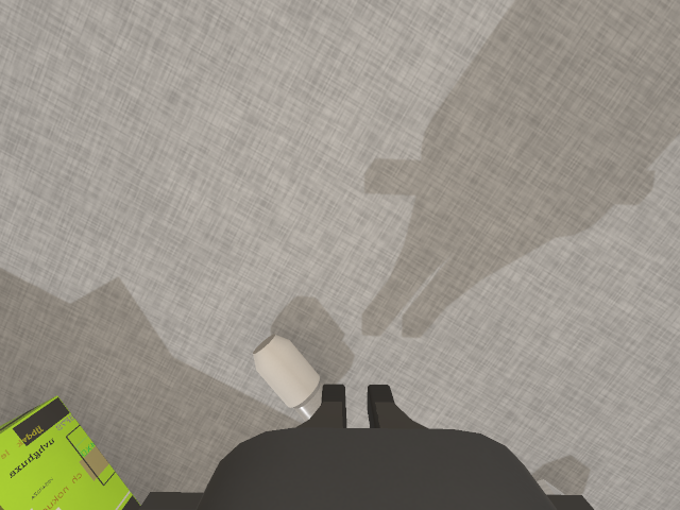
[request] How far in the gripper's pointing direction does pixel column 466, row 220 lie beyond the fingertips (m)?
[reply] 0.018
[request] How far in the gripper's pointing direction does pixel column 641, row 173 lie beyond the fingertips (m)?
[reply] 0.015
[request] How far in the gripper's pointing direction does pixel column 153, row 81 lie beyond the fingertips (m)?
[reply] 0.019
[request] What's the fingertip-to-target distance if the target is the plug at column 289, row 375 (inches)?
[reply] 1.2
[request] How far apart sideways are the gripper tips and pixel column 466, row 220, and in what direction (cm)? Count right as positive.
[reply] 5.3
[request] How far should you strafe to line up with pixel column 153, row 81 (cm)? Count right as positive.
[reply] -9.0
